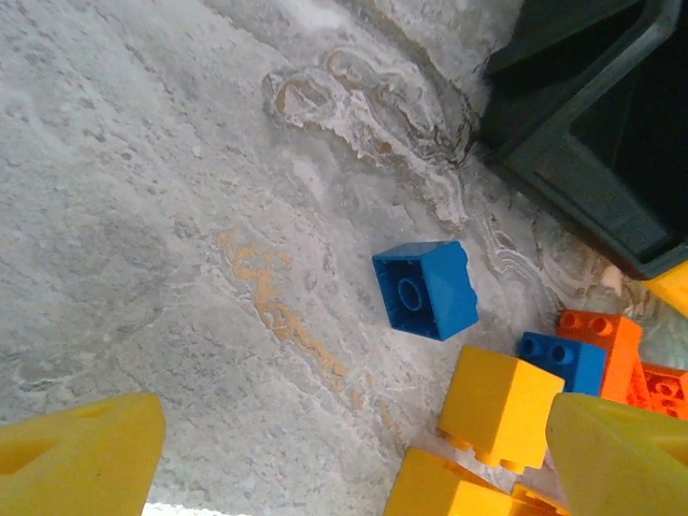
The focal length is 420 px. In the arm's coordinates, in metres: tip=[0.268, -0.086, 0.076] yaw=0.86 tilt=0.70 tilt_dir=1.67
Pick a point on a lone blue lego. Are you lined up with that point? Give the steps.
Lone blue lego: at (426, 288)
Spot straight below the gripper: (264, 364)
Gap right in the picture ≈ 0.051 m
Gap up in the picture ≈ 0.027 m
Picture right, in the arm's axes = (cos(yaw), sin(yaw)) = (cos(0.86), sin(0.86)) = (0.652, 0.758)
Picture up, in the arm's axes = (-sin(yaw), cos(yaw)) = (-0.758, 0.652)
Move = gap right * picture right + gap up * picture up = 0.051 * (0.652, 0.758) + 0.027 * (-0.758, 0.652) = (0.013, 0.056) m
Goal = tip + move = (0.268, -0.086) + (0.013, 0.056) = (0.281, -0.030) m
Distance to move = sqrt(0.013^2 + 0.056^2) = 0.057 m
Lined up (within 0.02 m)? 0.057 >= 0.02, so no
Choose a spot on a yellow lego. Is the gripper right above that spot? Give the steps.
Yellow lego: at (500, 406)
Spot straight below the gripper: (264, 364)
Gap right in the picture ≈ 0.086 m
Gap up in the picture ≈ -0.020 m
Picture right, in the arm's axes = (cos(yaw), sin(yaw)) = (cos(0.86), sin(0.86)) = (0.652, 0.758)
Picture up, in the arm's axes = (-sin(yaw), cos(yaw)) = (-0.758, 0.652)
Move = gap right * picture right + gap up * picture up = 0.086 * (0.652, 0.758) + (-0.020) * (-0.758, 0.652) = (0.071, 0.052) m
Goal = tip + move = (0.268, -0.086) + (0.071, 0.052) = (0.339, -0.034) m
Distance to move = sqrt(0.071^2 + 0.052^2) = 0.088 m
Lined up (within 0.02 m)? 0.088 >= 0.02, so no
